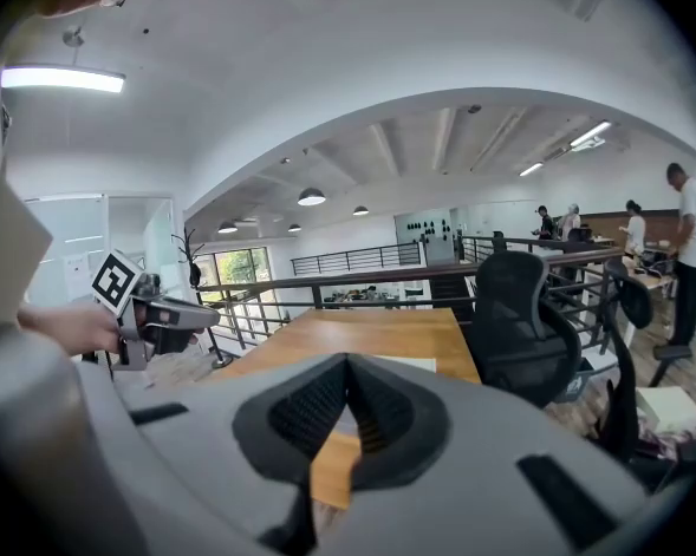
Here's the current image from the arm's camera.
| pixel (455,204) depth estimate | 539.9cm |
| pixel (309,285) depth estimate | 148.3cm |
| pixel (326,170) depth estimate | 466.2cm |
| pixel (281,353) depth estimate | 80.6cm |
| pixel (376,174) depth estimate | 557.9cm |
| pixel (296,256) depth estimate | 769.1cm |
